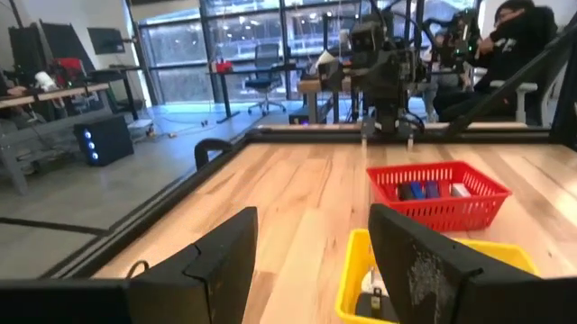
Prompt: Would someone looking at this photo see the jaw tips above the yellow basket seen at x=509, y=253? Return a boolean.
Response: True.

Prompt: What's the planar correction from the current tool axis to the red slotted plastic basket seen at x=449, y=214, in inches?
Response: Right 7.3 inches, down 4.9 inches.

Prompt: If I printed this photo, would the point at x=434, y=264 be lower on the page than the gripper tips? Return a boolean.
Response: True.

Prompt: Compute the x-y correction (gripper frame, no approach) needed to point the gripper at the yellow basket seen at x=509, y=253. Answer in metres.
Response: Right 0.186 metres, down 0.108 metres.

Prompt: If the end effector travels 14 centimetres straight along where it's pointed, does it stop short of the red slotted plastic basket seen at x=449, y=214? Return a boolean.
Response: True

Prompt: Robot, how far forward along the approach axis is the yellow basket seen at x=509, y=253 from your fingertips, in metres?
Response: Around 0.120 metres.

